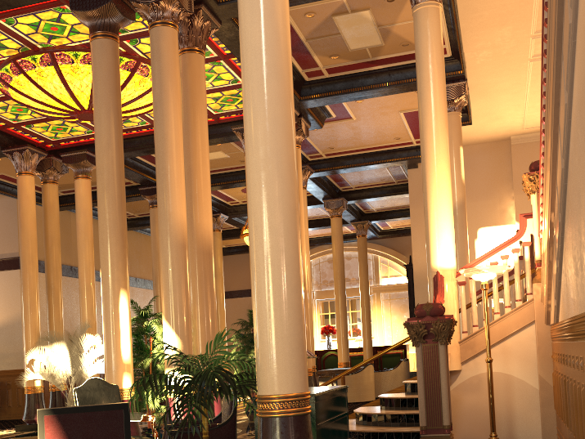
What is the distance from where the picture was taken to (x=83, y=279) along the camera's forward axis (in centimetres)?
1544

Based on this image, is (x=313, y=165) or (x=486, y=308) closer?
(x=486, y=308)

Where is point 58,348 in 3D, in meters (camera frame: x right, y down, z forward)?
(-4.85, 2.70, 14.76)

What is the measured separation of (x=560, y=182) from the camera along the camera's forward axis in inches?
229

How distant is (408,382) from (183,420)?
4.31m

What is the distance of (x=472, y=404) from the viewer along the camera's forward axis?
8.32 meters

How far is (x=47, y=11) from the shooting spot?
34.7ft

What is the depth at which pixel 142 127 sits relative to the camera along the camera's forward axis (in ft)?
50.5

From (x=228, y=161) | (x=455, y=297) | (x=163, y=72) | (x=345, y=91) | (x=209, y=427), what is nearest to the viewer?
(x=209, y=427)

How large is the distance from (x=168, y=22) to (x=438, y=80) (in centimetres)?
340

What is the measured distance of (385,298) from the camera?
1170 inches

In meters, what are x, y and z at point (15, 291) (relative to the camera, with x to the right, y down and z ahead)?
(-7.36, 1.94, 19.15)

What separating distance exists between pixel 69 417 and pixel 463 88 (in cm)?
1005

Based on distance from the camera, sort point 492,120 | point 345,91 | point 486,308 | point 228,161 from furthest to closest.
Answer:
point 228,161 > point 492,120 > point 345,91 > point 486,308

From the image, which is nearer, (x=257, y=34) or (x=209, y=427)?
(x=257, y=34)

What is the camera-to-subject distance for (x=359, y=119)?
15.9 metres

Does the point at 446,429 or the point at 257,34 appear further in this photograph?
the point at 446,429

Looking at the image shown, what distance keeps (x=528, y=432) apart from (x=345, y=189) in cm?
1453

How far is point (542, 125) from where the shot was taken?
7085mm

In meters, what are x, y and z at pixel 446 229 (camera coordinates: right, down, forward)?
(1.87, 0.13, 8.66)

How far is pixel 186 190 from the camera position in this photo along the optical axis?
9765 millimetres

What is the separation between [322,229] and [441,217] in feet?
65.6

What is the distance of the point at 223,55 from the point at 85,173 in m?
5.23
